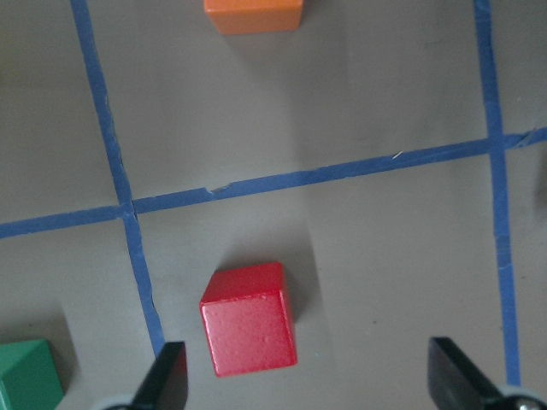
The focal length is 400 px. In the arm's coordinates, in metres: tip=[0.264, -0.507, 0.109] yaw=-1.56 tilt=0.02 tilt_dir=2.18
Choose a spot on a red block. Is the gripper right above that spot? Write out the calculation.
Red block: at (244, 305)
Where the gripper would land: (295, 270)
Offset right in the picture: about -0.031 m
Offset up in the picture: about -0.007 m
Picture right, in the arm's axes = (cos(yaw), sin(yaw)) = (cos(-1.56), sin(-1.56)) = (0.011, -1.000)
Picture up, in the arm's axes = (-sin(yaw), cos(yaw)) = (1.000, 0.011)
Move = offset right * picture right + offset up * picture up = -0.031 * (0.011, -1.000) + (-0.007) * (1.000, 0.011) = (-0.007, 0.031) m
Target = tip + move = (0.264, -0.507) + (-0.007, 0.031) = (0.257, -0.476) m
Length of the move = sqrt((-0.007)^2 + 0.031^2) = 0.032 m
Lined up (within 0.02 m)? 0.032 >= 0.02, so no
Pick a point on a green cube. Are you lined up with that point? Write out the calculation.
Green cube: at (29, 379)
Where the gripper would land: (295, 270)
Offset right in the picture: about -0.175 m
Offset up in the picture: about -0.064 m
Picture right, in the arm's axes = (cos(yaw), sin(yaw)) = (cos(-1.56), sin(-1.56)) = (0.011, -1.000)
Picture up, in the arm's axes = (-sin(yaw), cos(yaw)) = (1.000, 0.011)
Move = offset right * picture right + offset up * picture up = -0.175 * (0.011, -1.000) + (-0.064) * (1.000, 0.011) = (-0.066, 0.174) m
Target = tip + move = (0.264, -0.507) + (-0.066, 0.174) = (0.198, -0.333) m
Length of the move = sqrt((-0.066)^2 + 0.174^2) = 0.186 m
Lined up (within 0.02 m)? 0.186 >= 0.02, so no
